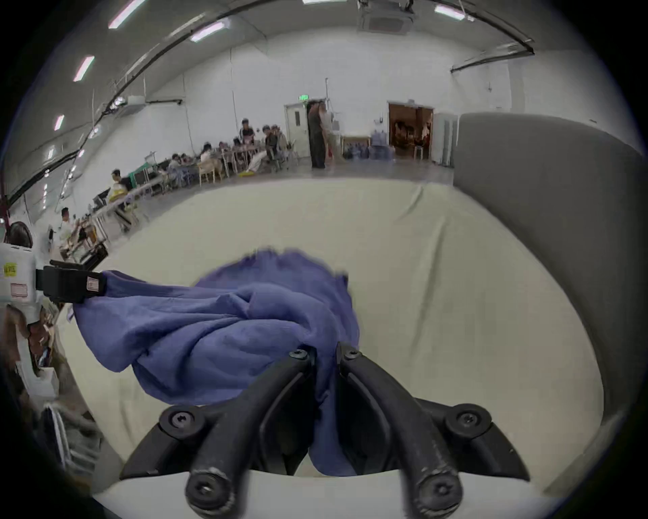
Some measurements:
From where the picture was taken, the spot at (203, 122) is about 215.8 in away.
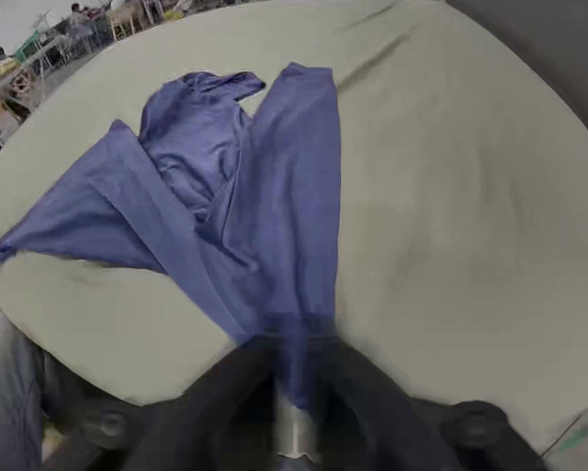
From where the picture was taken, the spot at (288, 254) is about 9.7 in away.
